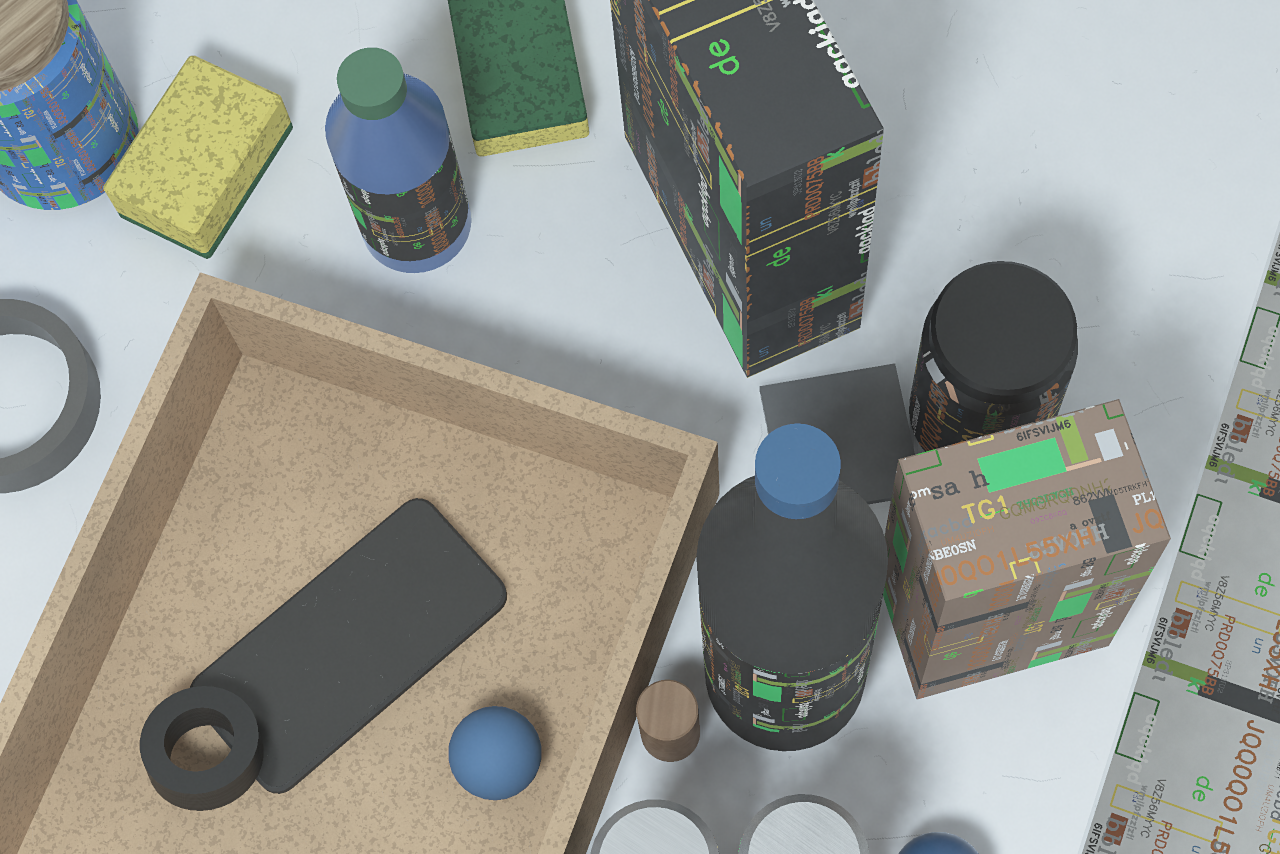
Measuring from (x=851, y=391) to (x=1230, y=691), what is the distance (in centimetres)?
93.8

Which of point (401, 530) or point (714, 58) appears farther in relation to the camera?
point (401, 530)

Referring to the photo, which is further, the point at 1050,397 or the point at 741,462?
the point at 741,462

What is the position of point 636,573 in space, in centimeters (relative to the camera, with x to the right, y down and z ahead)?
(-0.2, 7.0, 110.7)

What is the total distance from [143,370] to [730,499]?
0.383 meters

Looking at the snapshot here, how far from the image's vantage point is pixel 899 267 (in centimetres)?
115.9

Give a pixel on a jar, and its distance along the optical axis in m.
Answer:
(992, 354), 1.019 m

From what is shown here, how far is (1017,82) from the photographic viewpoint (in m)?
1.192

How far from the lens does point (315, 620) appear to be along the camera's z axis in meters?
1.098

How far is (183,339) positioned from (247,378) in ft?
0.243

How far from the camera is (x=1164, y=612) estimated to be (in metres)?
1.974

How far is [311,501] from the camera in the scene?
1.127 meters

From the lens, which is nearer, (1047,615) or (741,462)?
(1047,615)

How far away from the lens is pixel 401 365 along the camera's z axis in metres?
1.080

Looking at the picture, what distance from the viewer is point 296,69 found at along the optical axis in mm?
1213

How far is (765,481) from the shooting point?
806 millimetres

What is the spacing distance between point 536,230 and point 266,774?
12.04 inches

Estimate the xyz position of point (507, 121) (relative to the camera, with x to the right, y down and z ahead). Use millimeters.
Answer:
(-67, -155, 1169)

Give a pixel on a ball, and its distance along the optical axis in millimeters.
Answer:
(494,753), 1038 millimeters
